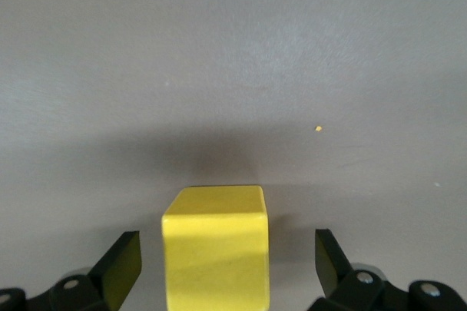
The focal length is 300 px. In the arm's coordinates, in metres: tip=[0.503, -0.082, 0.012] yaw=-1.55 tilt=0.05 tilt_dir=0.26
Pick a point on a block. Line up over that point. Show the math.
Block: at (216, 245)
Where the gripper would land: (228, 236)
Offset right in the image ≈ -0.003 m
Offset up in the image ≈ 0.009 m (measured parallel to the ground, though from here the point appears below the landing spot)
Image right, in the arm's axes = (cos(yaw), sin(yaw)) = (cos(-1.55), sin(-1.55)) = (0.021, -1.000)
Image up, in the arm's axes = (-sin(yaw), cos(yaw)) = (1.000, 0.021)
Move = offset right × image right + offset up × image up = -0.003 × (0.021, -1.000) + 0.009 × (1.000, 0.021) = (0.009, 0.003) m
New position = tip + move = (0.503, -0.082) + (0.009, 0.003) = (0.512, -0.079) m
Distance to move = √(0.009² + 0.003²) = 0.009 m
Lined up before the move (within 0.02 m)? 0.009 < 0.02, so yes
